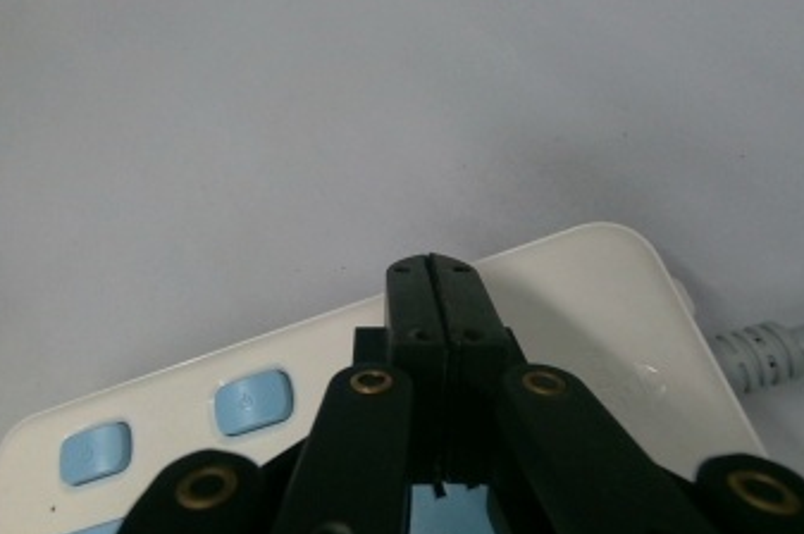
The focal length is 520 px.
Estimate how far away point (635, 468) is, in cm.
5.4
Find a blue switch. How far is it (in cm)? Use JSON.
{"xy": [256, 396], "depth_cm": 11.5}
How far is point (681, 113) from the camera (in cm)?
13.8
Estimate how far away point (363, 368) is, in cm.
7.4
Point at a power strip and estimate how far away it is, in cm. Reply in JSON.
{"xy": [590, 303], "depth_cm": 10.1}
